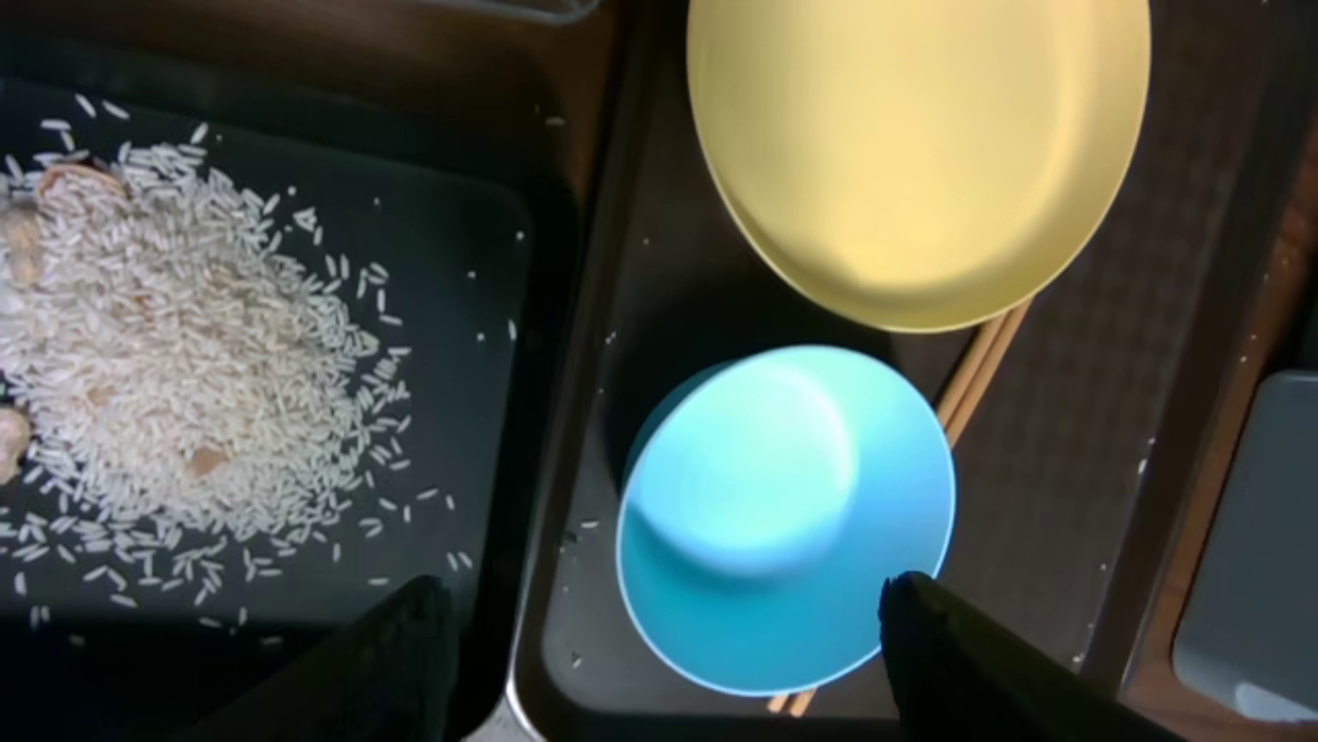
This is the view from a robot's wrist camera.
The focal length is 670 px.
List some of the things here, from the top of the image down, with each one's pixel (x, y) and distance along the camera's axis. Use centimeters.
- yellow bowl: [917, 165], 25.4 cm
- black tray: [478, 244], 21.8 cm
- wooden chopstick: [977, 367], 27.8 cm
- white rice pile: [176, 369], 19.5 cm
- dark brown tray: [1076, 466], 30.5 cm
- blue bowl: [771, 499], 26.0 cm
- gray plastic object: [1246, 639], 31.8 cm

